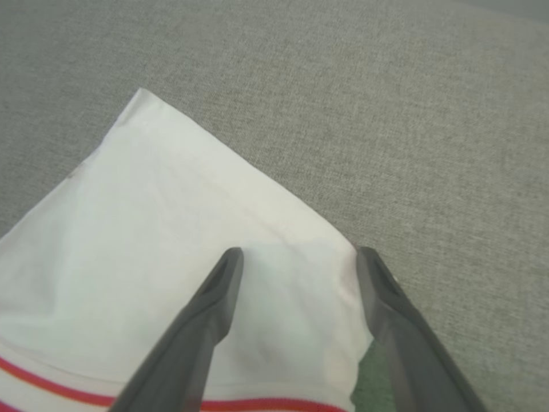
### Work out which of point (27, 285) and point (116, 115) is closer to the camera.
a) point (27, 285)
b) point (116, 115)
a

### Work out which of point (6, 129) and point (24, 360) is closer to the camera.
a) point (24, 360)
b) point (6, 129)
a

### Estimate the camera's range to point (489, 92).
a) 170 mm
b) 343 mm
c) 120 mm
d) 242 mm
c

### How much distance separates the camera from point (356, 105)?
a) 269 mm
b) 398 mm
c) 123 mm
d) 181 mm
c

### Is point (37, 121) more distant from the camera than 90 mm?
a) No
b) Yes
b

